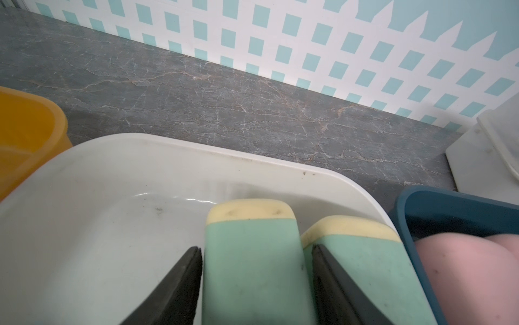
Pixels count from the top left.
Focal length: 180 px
Prompt: For someone behind the camera facing the same way, is the white bin seen at (140, 158) on their left-hand side? Return JSON.
Response: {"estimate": "yes"}

Prompt: If you stood where the camera is, facing the same way, which way, left or right, would you turn your head to look straight at the white bin seen at (140, 158)? Return JSON.
Response: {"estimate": "left"}

Prompt: Which way should the camera pan to bring the dark blue bin seen at (438, 202) to the centre of the view, left or right? Return JSON.
Response: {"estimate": "right"}

